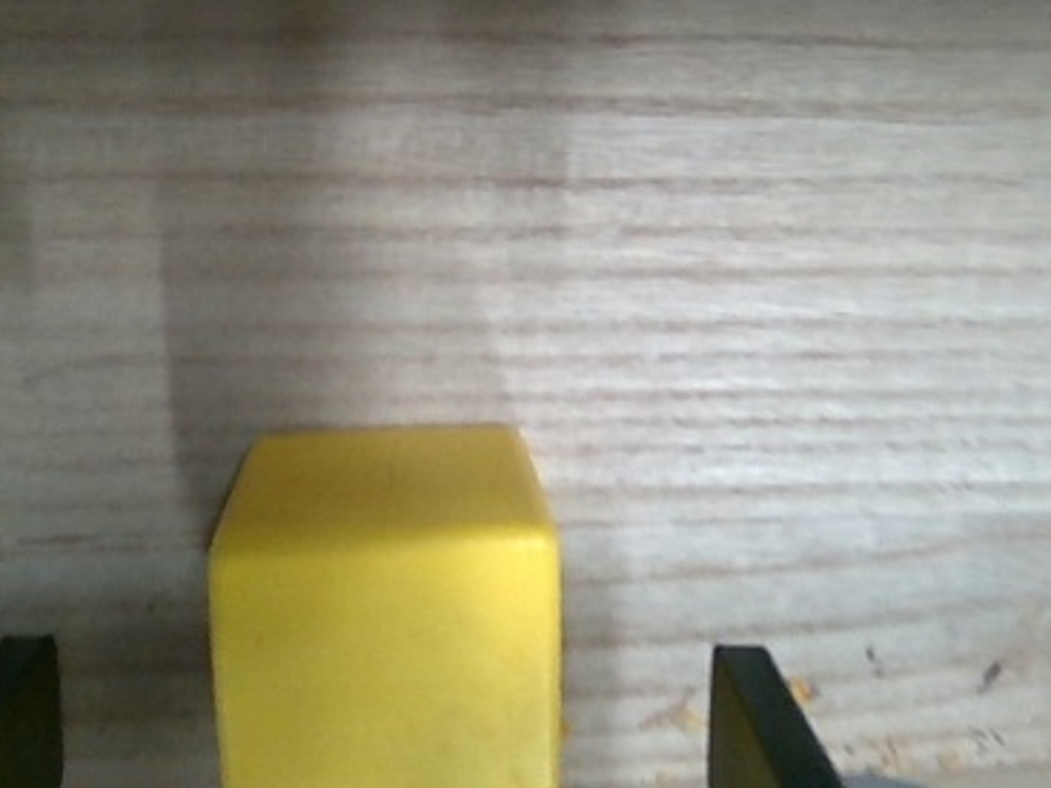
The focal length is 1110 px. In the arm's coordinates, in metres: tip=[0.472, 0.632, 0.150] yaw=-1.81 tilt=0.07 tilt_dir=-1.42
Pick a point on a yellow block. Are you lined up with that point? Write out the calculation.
Yellow block: pixel (382, 565)
Spot straight below the gripper: (395, 671)
Offset right in the image ~ -0.002 m
Offset up in the image ~ 0.019 m
Image right, in the arm's axes = (cos(yaw), sin(yaw)) = (cos(-1.81), sin(-1.81)) = (-0.237, -0.972)
Image up, in the arm's axes = (-sin(yaw), cos(yaw)) = (0.972, -0.237)
Move = offset right * image right + offset up * image up = -0.002 * (-0.237, -0.972) + 0.019 * (0.972, -0.237) = (0.019, -0.003) m
New position = tip + move = (0.472, 0.632) + (0.019, -0.003) = (0.491, 0.629) m
Distance to move = sqrt(0.019**2 + (-0.003)**2) = 0.019 m
Lined up (within 0.02 m)? 0.019 < 0.02, so yes
